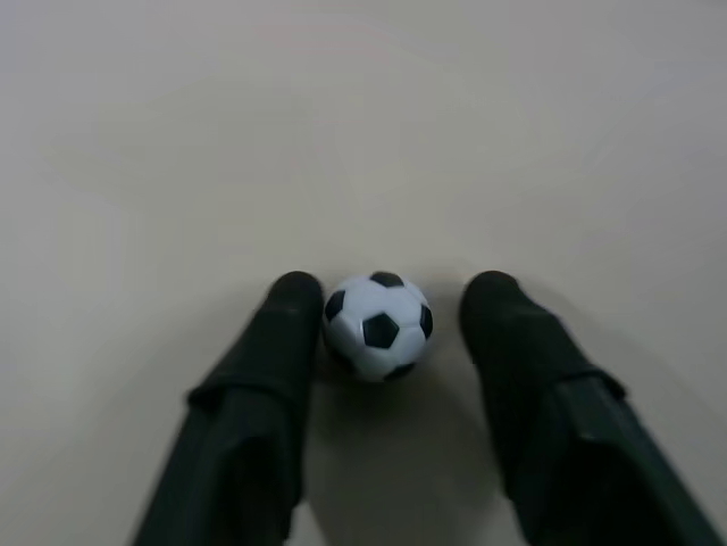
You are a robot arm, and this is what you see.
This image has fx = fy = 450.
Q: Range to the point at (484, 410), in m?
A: Approx. 0.087 m
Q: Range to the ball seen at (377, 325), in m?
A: Approx. 0.086 m
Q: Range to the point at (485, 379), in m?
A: Approx. 0.087 m
